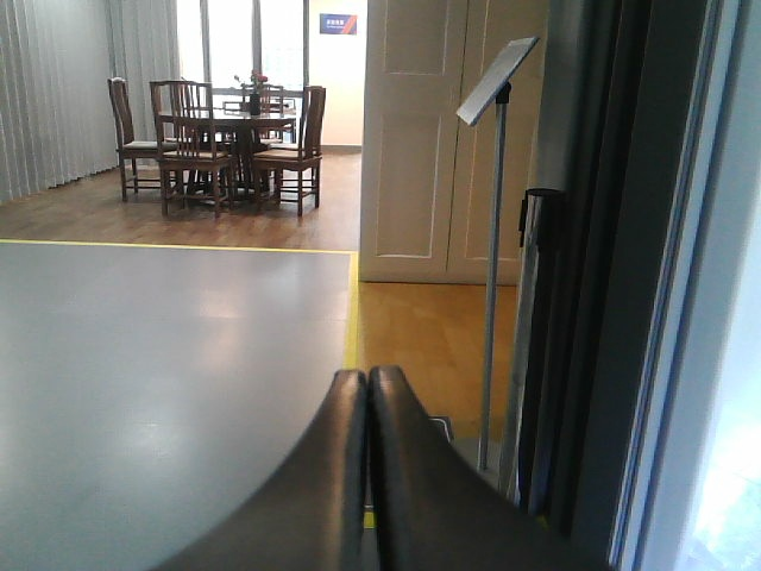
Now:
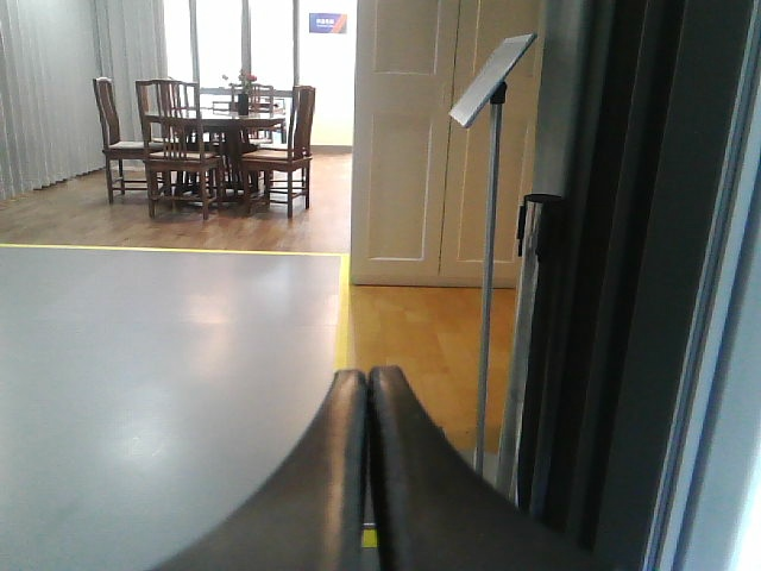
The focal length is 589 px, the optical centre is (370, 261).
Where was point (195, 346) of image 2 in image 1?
[208, 339]
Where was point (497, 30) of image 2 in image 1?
[504, 31]
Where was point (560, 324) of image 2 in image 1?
[560, 312]
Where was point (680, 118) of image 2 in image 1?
[649, 112]
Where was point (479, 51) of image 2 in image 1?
[487, 52]
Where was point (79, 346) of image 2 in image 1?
[96, 339]
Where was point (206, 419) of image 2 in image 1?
[219, 408]
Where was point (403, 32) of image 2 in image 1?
[412, 34]
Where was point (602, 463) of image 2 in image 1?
[585, 422]
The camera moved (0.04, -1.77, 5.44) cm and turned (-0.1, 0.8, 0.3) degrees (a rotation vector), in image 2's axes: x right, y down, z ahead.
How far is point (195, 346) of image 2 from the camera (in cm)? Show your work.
Same point in image 1: (208, 339)
Lens distortion: small
Corrected for the turn = (208, 339) rotated by (0.1, -0.8, -0.3) degrees = (200, 339)
Disparity in y = 339 - 346 = -7 px, too small to triangulate
Depth by eye ≈ 231.0 cm
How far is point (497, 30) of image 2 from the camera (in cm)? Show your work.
Same point in image 1: (504, 31)
Lens distortion: small
Corrected for the turn = (504, 31) rotated by (0.1, -0.8, -0.3) degrees = (494, 30)
Disparity in x = 494 - 497 = -3 px, too small to triangulate
Depth by eye ≈ 257.1 cm
